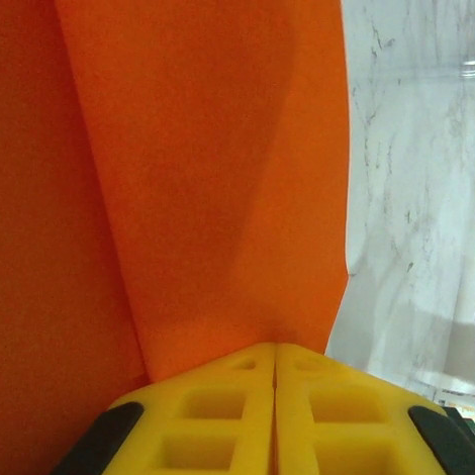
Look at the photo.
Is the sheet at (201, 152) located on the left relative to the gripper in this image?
Yes
